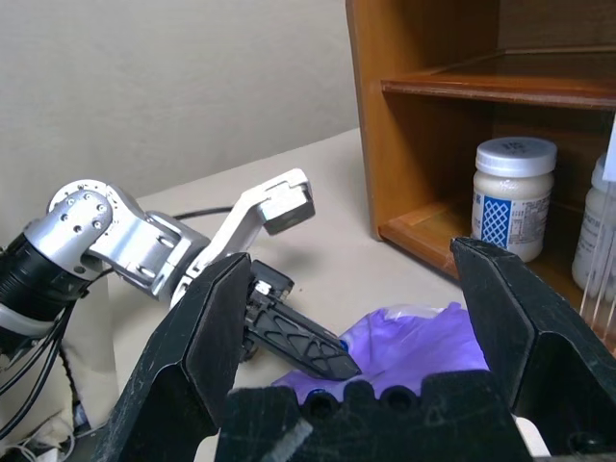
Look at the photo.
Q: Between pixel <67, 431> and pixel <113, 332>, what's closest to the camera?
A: pixel <113, 332>
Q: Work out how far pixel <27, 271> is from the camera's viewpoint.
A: I'd estimate 24.5 cm.
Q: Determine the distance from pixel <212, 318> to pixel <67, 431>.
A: ~101.3 cm
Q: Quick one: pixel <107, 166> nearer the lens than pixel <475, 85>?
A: Nope
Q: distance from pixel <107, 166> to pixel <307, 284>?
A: Somewhere around 64.7 cm.
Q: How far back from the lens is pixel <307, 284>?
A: Approximately 36.0 cm.
